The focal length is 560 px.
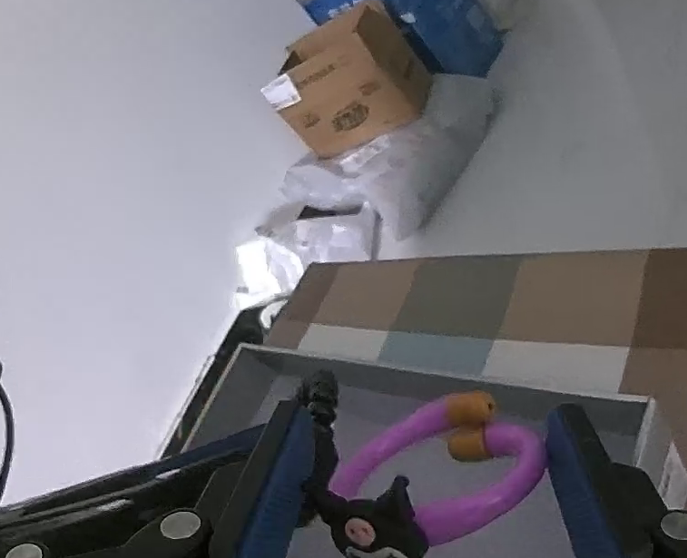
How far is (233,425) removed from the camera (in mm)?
242

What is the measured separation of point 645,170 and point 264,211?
761 mm

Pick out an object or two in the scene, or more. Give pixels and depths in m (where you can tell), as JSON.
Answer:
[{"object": "purple open bracelet", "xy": [442, 471]}, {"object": "black cartoon charm", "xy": [371, 525], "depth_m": 0.107}]

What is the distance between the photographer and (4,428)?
0.853 m

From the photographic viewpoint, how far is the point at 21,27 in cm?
82.4

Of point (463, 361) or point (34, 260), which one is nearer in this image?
point (463, 361)

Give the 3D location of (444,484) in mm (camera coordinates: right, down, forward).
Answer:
(37, 80, 205)

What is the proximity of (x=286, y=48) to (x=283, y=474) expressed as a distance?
1.242 m

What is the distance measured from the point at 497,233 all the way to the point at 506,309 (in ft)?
2.281

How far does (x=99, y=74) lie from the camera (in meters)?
0.938

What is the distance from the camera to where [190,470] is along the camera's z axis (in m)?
0.135

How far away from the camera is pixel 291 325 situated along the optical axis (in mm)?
344

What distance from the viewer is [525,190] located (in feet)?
3.056

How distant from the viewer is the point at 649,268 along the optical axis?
0.205 metres

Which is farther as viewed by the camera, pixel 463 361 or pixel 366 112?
pixel 366 112

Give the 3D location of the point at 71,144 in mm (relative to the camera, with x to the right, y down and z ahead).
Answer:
(-505, -238, 918)

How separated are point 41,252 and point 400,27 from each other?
0.849m

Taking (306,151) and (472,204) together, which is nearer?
(472,204)
